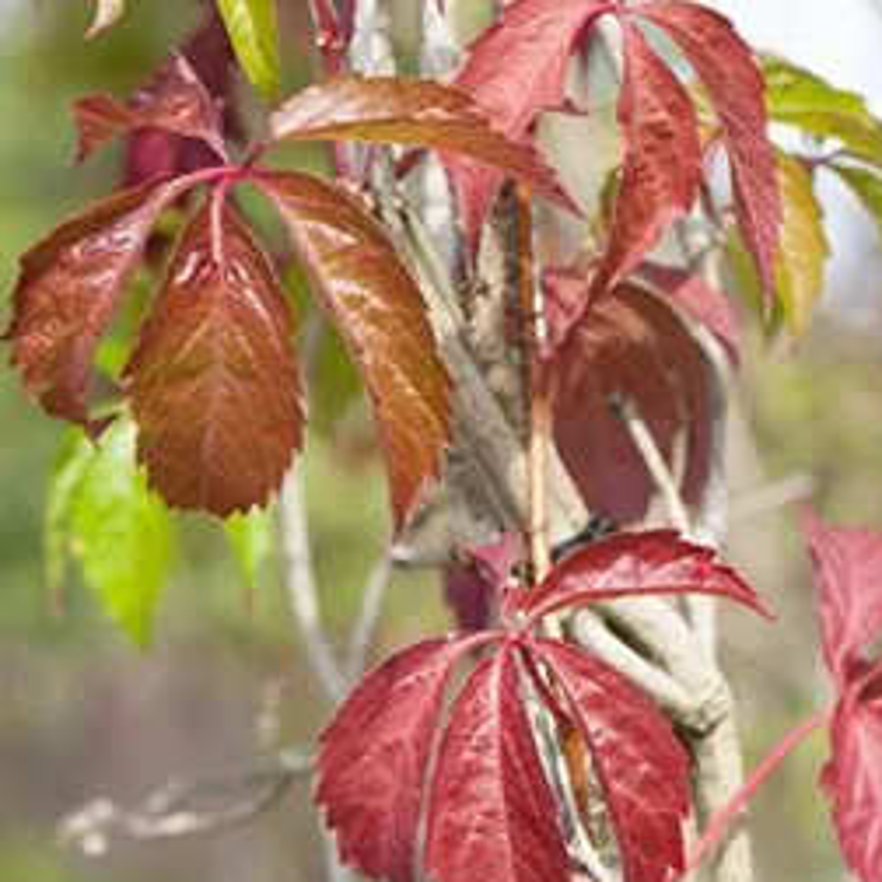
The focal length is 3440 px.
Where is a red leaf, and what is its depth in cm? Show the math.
Position in the image: (372, 323)
Endpoints: (302, 173), (435, 474)
Size in pixels = √((435 - 302)² + (474 - 173)²) = 329 px
Real size ≈ 6.4 cm
Distance from the camera = focal length · real size / size in pixels = 3440 · 6.4 / 329 = 66.9 cm
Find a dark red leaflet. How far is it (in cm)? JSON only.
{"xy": [502, 838], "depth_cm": 69.0}
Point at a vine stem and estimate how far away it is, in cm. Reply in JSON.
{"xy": [523, 236], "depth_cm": 78.9}
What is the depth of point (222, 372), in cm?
67.1
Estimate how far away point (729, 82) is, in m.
0.712
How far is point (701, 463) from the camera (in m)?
0.866
